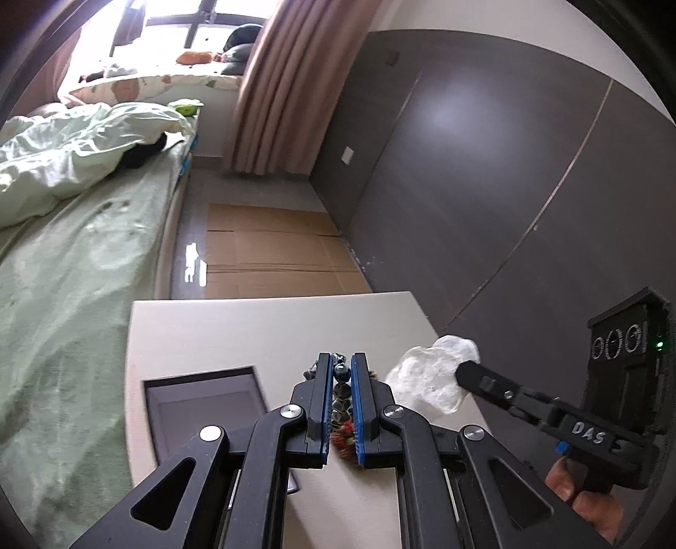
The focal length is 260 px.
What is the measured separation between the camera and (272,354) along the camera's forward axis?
0.29 metres

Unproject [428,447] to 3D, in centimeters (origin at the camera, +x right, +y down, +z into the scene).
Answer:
(2.5, 4.3, 6.0)

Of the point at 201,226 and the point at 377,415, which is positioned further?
the point at 201,226

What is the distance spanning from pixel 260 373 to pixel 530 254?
0.66 metres

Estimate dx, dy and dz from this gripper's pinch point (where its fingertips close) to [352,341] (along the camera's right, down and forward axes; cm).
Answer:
(1.6, 2.9, 21.3)

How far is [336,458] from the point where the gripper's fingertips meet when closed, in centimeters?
16.7

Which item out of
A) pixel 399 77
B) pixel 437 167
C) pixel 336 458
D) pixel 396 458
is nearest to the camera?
pixel 396 458

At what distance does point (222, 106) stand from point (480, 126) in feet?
4.49

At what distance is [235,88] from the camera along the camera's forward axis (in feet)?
3.49

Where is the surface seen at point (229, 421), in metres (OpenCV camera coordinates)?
(-0.092, 0.106, 0.184)

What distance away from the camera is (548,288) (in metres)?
0.49

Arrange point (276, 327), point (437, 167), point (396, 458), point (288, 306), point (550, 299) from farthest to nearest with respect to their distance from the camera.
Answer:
point (437, 167), point (550, 299), point (288, 306), point (276, 327), point (396, 458)

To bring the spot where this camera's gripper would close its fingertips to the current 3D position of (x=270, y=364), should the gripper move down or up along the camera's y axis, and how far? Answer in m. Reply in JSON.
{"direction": "down", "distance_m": 0.045}

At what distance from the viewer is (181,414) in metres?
0.17

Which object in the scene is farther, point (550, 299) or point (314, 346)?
point (550, 299)

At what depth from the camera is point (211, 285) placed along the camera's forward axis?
2.828 feet

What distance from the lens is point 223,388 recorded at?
19.9 centimetres

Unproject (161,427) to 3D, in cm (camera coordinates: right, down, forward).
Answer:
(-14.7, 11.0, 15.6)

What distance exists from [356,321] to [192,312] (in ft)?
0.73

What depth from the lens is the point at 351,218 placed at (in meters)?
1.27

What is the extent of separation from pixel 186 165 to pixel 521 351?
135.3 centimetres

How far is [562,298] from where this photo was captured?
0.45 metres

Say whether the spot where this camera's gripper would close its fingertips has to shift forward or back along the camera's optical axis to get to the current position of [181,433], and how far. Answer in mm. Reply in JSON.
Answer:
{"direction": "forward", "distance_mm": 32}

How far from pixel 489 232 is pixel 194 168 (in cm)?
164.9

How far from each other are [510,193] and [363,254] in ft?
2.39

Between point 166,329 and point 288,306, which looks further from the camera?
point 288,306

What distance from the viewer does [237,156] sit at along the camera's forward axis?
1.32 m
